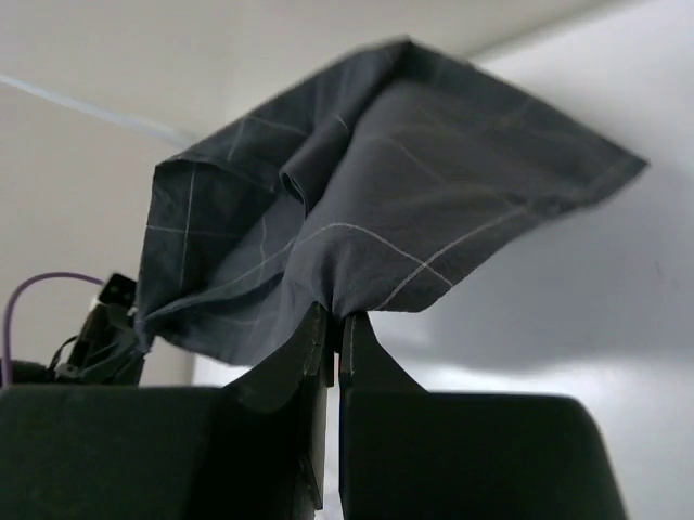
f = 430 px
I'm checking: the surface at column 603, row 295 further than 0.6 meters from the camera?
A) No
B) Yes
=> A
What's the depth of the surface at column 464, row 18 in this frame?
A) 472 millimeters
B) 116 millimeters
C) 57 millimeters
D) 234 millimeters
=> A
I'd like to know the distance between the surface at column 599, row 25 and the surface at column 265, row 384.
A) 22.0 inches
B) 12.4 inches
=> A
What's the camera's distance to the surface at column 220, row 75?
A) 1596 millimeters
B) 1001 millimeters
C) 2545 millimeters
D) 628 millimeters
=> D
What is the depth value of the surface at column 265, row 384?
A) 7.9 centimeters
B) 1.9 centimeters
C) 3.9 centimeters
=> A
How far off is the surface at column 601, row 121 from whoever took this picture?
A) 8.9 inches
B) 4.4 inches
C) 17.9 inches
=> C
